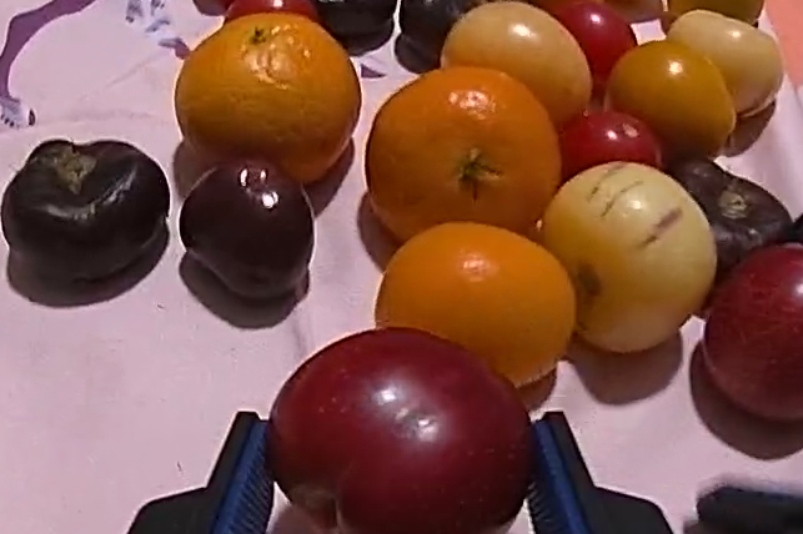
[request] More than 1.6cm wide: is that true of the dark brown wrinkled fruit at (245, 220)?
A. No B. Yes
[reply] B
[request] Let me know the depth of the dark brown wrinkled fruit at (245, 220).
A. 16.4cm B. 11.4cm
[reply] A
